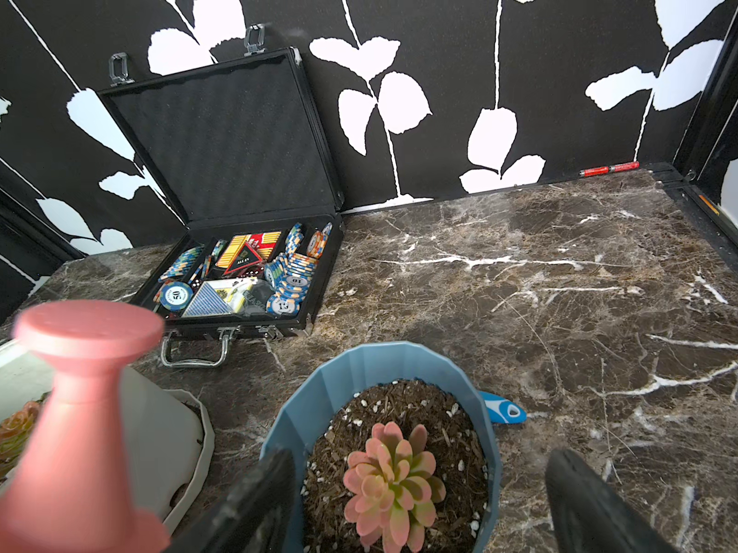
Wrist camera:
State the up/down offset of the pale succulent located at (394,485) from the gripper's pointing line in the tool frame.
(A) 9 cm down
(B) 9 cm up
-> A
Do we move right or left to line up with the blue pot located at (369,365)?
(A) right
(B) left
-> B
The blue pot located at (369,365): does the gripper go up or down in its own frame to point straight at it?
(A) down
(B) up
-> A
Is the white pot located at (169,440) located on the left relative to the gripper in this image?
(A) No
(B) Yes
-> B
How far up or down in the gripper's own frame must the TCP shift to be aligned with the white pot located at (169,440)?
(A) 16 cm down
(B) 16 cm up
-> A
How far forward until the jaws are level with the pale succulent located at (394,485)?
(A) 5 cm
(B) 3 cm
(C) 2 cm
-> A
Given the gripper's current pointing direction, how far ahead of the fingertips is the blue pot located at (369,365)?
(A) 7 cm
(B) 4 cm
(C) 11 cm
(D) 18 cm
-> C
